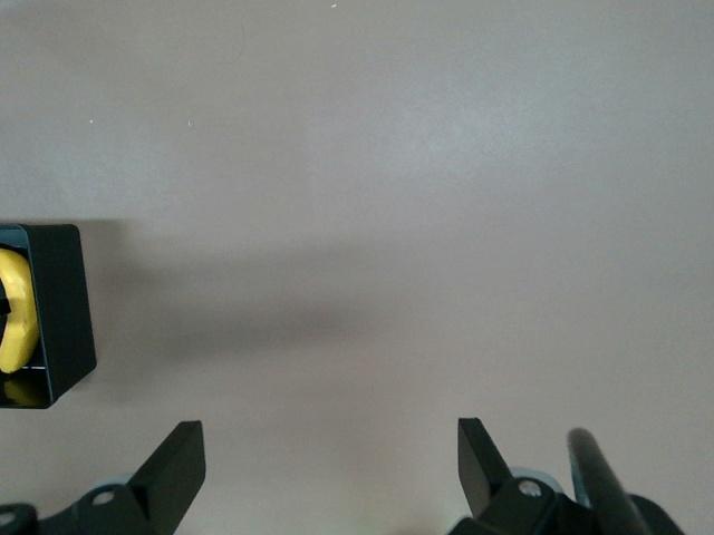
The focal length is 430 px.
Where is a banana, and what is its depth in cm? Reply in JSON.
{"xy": [20, 334], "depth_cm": 56.9}
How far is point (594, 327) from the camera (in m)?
0.587
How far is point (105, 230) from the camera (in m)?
0.612
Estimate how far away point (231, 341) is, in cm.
63.1
